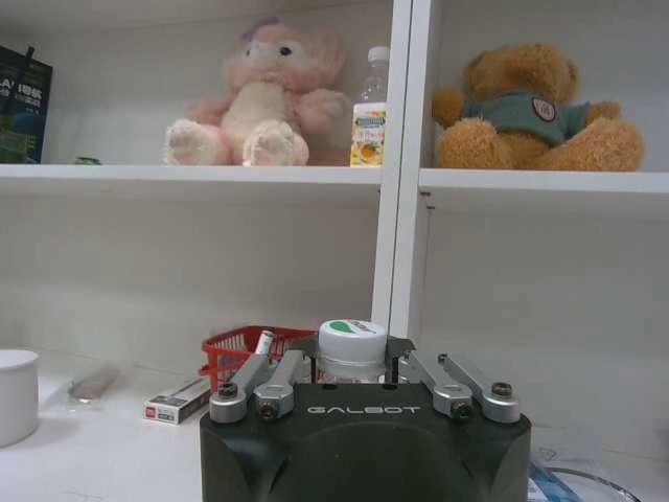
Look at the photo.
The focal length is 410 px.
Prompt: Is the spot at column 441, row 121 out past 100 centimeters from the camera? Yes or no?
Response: No.

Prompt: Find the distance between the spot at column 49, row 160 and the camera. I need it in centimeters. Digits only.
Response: 86.5

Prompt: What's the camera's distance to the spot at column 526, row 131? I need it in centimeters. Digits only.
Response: 48.5

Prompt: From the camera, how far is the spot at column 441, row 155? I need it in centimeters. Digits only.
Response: 43.2

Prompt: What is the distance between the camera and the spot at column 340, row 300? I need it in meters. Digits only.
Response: 0.683

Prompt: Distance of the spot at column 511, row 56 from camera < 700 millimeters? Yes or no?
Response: Yes.

